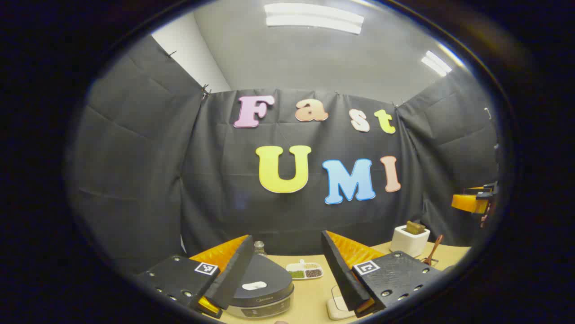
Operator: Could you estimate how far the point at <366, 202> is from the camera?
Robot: approx. 839 millimeters
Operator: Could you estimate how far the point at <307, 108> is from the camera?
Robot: approx. 1068 millimeters
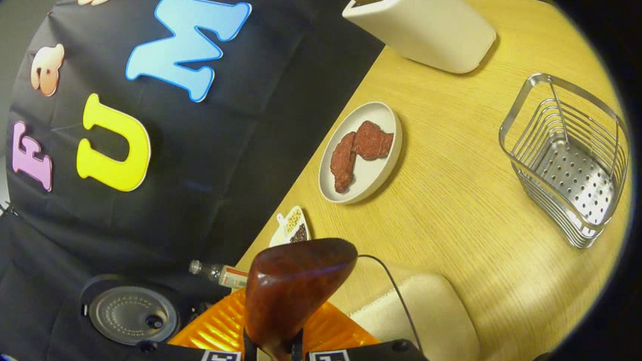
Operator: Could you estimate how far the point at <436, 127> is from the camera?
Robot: approx. 332 millimeters
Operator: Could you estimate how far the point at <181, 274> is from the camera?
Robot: approx. 726 millimeters
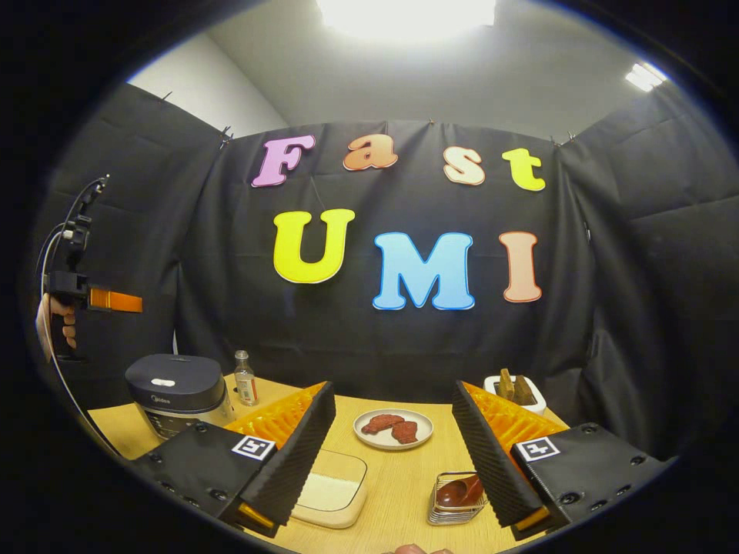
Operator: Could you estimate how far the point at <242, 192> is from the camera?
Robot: approx. 909 millimeters
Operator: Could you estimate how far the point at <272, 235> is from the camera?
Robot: approx. 873 millimeters
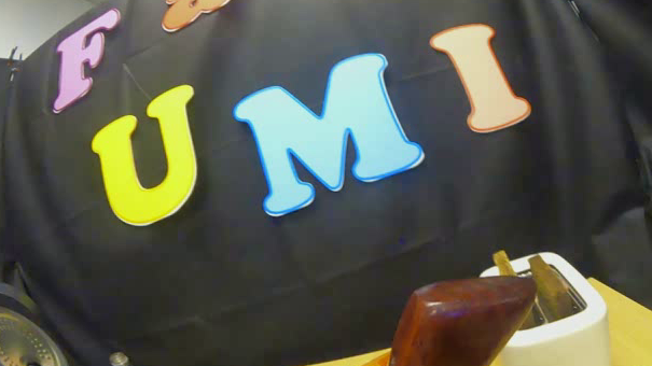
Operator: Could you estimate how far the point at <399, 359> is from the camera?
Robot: approx. 74 millimeters
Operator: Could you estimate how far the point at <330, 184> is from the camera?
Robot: approx. 705 millimeters
